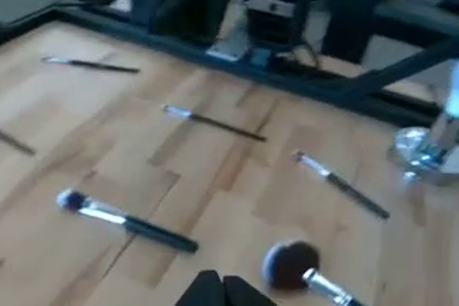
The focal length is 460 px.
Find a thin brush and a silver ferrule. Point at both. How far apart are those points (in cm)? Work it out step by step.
Thin brush: pixel (301, 158), depth ~ 55.8 cm
Silver ferrule: pixel (319, 285), depth ~ 40.4 cm
Gap across the image ~ 13.3 cm
Depth gap = 55.8 - 40.4 = 15.4 cm
Straight-line distance = sqrt(gap across the image**2 + depth gap**2) = sqrt(13.3**2 + 15.4**2) = 20.3 cm
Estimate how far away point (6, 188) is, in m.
0.451
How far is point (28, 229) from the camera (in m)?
0.415
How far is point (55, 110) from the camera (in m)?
0.567
